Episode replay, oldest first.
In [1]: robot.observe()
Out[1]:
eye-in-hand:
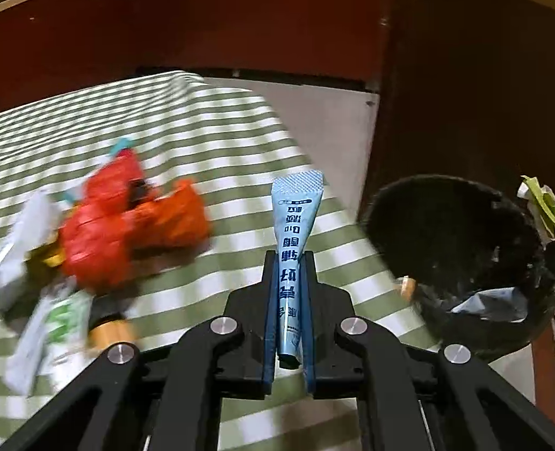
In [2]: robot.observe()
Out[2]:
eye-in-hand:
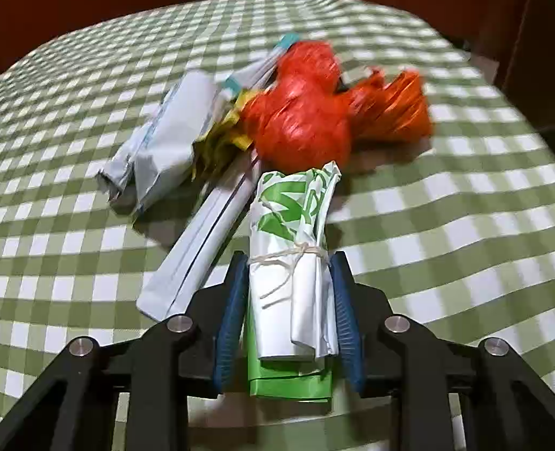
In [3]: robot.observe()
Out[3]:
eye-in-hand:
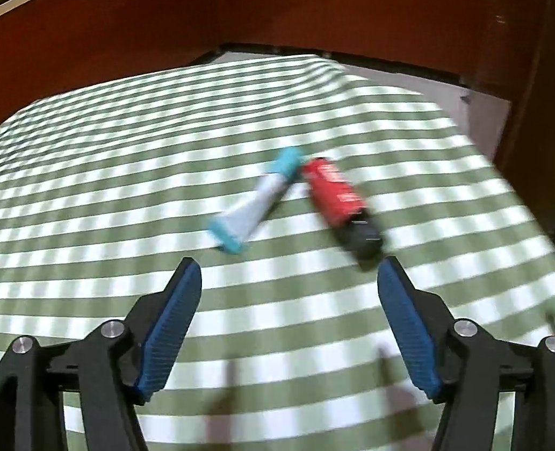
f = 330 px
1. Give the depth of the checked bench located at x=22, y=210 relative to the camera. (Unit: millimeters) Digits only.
239
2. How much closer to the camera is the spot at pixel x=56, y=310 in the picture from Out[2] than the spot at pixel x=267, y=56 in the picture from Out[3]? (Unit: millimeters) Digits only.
1607
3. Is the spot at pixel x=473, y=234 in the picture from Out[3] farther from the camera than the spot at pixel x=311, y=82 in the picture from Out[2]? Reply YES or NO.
YES
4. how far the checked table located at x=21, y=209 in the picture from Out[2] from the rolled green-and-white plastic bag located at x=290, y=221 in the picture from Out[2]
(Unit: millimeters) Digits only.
196
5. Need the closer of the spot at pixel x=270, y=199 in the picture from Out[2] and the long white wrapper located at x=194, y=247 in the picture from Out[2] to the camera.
spot at pixel x=270, y=199 in the picture from Out[2]
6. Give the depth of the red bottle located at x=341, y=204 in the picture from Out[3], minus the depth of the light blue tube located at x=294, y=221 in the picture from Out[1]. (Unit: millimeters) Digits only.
50
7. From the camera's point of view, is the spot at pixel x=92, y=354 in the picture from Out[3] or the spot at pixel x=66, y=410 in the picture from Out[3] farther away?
spot at pixel x=66, y=410 in the picture from Out[3]
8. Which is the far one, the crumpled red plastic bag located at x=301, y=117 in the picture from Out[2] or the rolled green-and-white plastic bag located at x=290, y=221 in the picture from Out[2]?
crumpled red plastic bag
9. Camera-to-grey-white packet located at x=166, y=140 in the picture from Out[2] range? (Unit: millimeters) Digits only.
161
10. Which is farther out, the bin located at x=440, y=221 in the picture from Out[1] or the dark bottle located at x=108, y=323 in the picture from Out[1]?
bin
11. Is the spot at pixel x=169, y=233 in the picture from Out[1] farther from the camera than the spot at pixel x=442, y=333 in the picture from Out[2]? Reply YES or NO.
YES
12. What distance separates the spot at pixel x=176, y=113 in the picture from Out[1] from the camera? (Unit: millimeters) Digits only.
335
